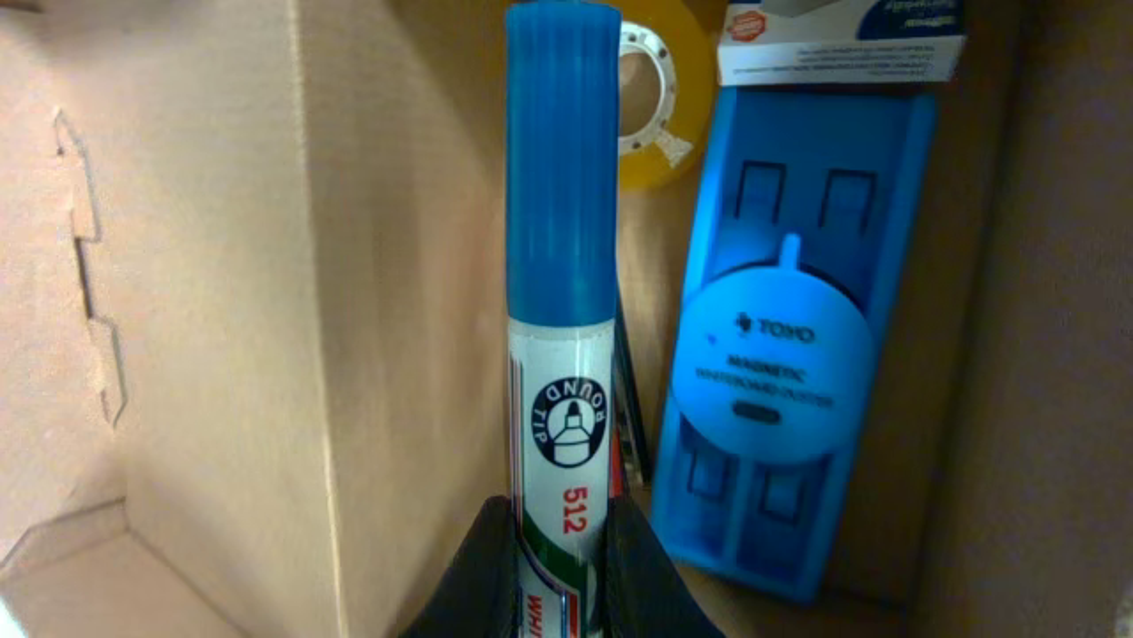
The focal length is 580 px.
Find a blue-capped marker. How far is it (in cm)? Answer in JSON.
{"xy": [560, 32], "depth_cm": 6.9}
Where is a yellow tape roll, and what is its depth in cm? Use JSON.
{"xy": [662, 34], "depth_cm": 15.5}
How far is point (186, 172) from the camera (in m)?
0.135
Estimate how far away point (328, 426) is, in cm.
12.6
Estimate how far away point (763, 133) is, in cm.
15.0
